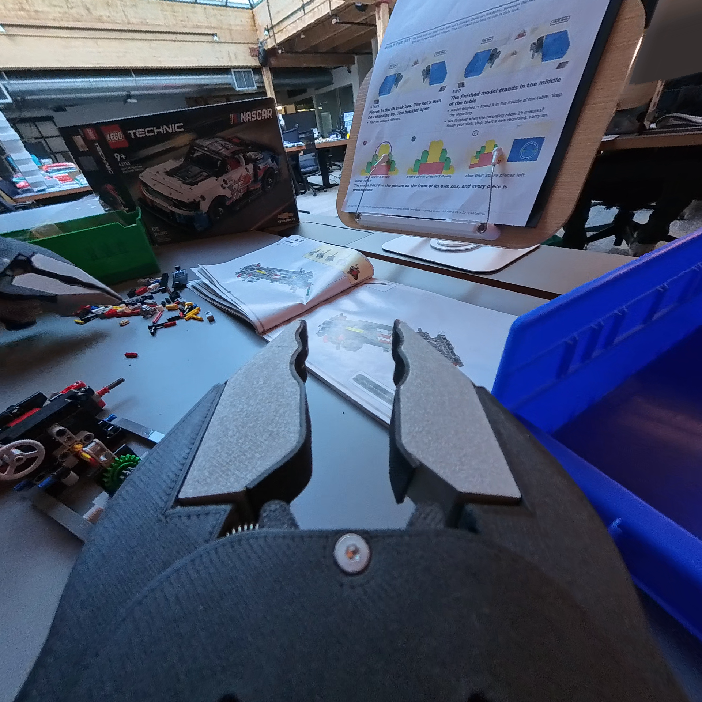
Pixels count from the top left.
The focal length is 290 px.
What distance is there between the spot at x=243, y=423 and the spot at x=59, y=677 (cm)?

4.8 cm

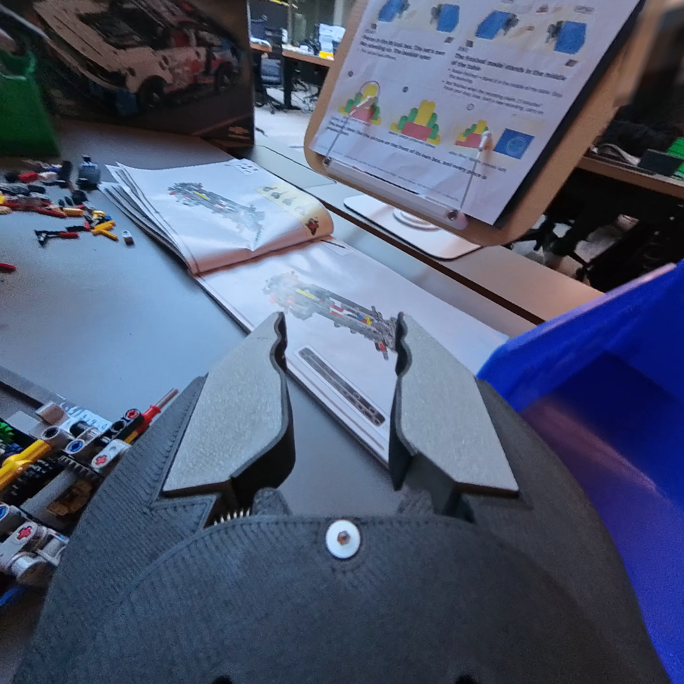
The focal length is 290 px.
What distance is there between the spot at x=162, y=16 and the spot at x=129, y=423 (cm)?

75.6 cm

